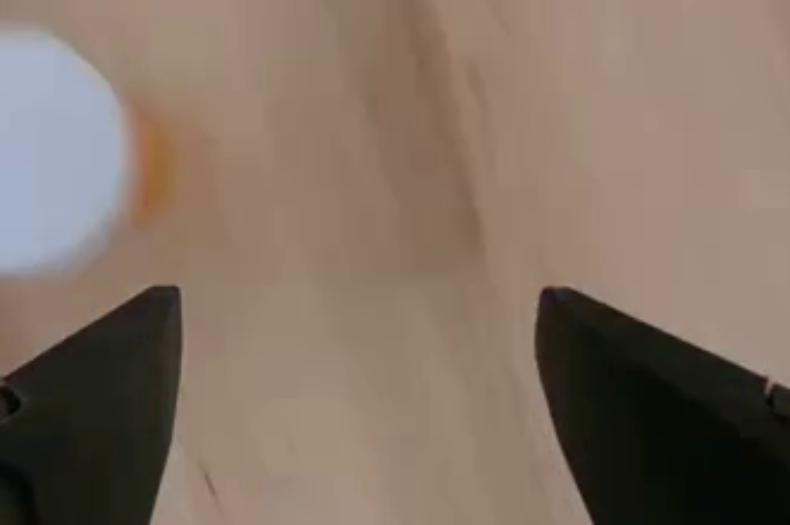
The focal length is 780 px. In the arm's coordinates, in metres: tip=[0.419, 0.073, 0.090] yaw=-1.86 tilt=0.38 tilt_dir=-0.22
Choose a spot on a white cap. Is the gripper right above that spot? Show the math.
White cap: pixel (5, 134)
Going straight down, the gripper lands at: (345, 261)
Gap right in the picture ~ -0.063 m
Gap up in the picture ~ 0.027 m
Picture right, in the arm's axes = (cos(yaw), sin(yaw)) = (cos(-1.86), sin(-1.86)) = (-0.285, -0.958)
Picture up, in the arm's axes = (-sin(yaw), cos(yaw)) = (0.958, -0.285)
Move = gap right * picture right + gap up * picture up = -0.063 * (-0.285, -0.958) + 0.027 * (0.958, -0.285) = (0.044, 0.053) m
Goal = tip + move = (0.419, 0.073) + (0.044, 0.053) = (0.463, 0.126) m
Length of the move = sqrt(0.044**2 + 0.053**2) = 0.069 m
Lined up (within 0.02 m)? 0.069 >= 0.02, so no
